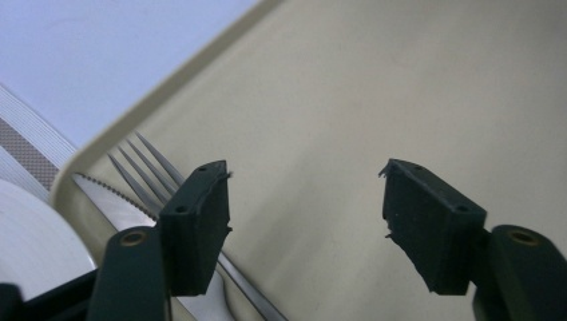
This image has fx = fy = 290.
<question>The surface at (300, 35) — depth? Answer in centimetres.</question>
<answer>Depth: 20.8 cm.</answer>
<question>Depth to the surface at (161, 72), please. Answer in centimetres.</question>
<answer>It's roughly 19.7 cm from the lens.</answer>
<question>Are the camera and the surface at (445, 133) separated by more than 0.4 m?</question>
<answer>No</answer>
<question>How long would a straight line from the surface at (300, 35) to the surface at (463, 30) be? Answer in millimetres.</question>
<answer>Approximately 125 mm.</answer>
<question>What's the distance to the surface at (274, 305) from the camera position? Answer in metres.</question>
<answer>The camera is 0.141 m from the surface at (274, 305).</answer>
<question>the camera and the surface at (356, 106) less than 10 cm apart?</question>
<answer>No</answer>
